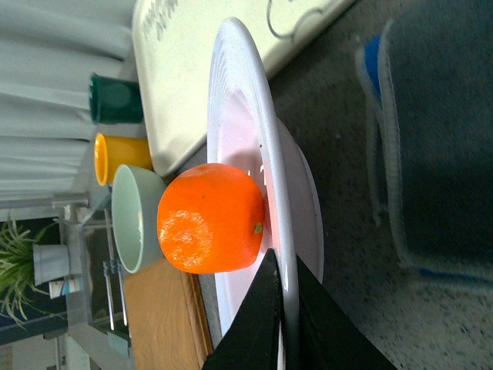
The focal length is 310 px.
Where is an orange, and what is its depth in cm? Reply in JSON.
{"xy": [211, 206], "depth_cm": 15.4}
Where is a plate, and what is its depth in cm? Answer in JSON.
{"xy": [247, 138], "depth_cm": 20.2}
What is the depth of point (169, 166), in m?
0.391
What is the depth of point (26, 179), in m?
1.095
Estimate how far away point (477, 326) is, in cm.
13.3
